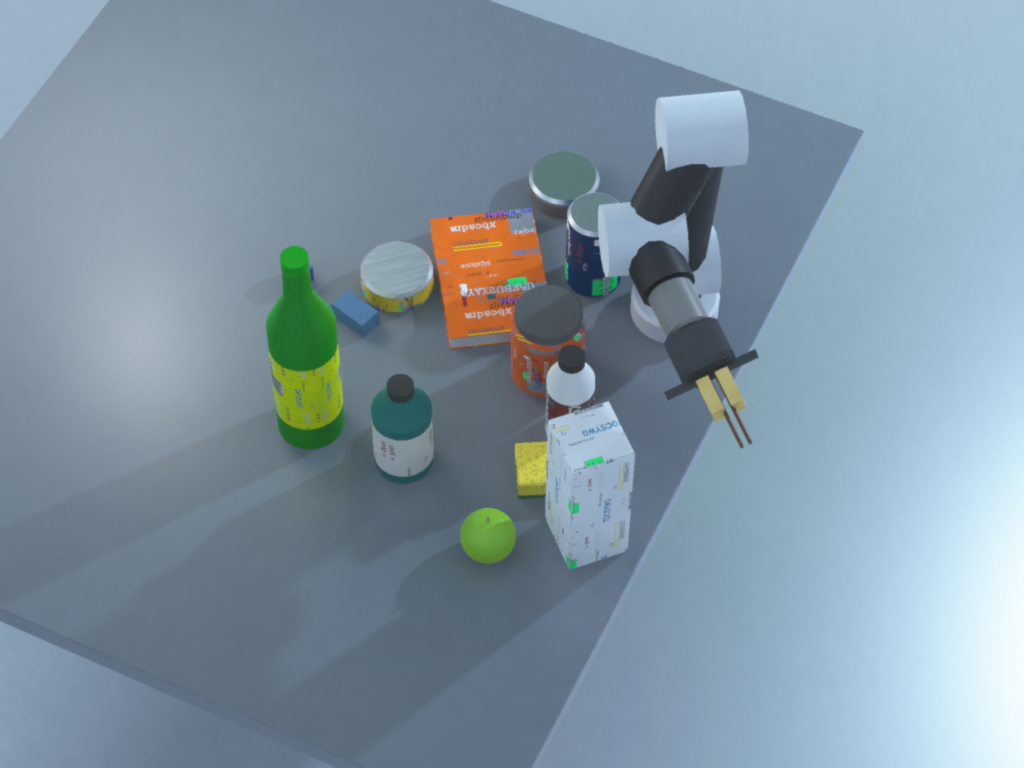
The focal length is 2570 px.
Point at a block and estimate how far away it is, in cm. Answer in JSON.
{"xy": [355, 313], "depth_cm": 298.2}
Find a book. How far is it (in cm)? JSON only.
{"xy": [485, 272], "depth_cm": 302.2}
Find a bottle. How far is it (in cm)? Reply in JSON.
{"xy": [304, 359], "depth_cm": 276.1}
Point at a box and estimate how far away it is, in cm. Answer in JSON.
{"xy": [589, 485], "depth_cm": 268.4}
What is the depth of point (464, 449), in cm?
290.1
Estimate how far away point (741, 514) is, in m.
3.569
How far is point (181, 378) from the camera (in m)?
2.957
